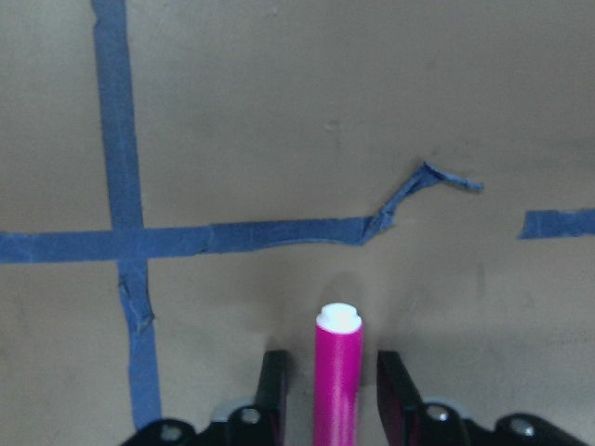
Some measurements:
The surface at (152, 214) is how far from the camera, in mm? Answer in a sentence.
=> The distance between the lens and the surface at (152, 214) is 141 millimeters.
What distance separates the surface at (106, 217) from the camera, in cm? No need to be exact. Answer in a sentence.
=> The distance from the camera to the surface at (106, 217) is 14 centimeters.
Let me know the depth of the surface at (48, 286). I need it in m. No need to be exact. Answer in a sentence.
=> The z-distance from the camera to the surface at (48, 286) is 0.14 meters.
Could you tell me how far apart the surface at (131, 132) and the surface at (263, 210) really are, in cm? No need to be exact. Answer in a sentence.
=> In the real scene, the surface at (131, 132) and the surface at (263, 210) are separated by 5 centimeters, point to point.
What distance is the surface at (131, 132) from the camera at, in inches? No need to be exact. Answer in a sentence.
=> From where the picture was taken, the surface at (131, 132) is about 5 inches away.
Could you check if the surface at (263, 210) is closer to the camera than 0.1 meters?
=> no
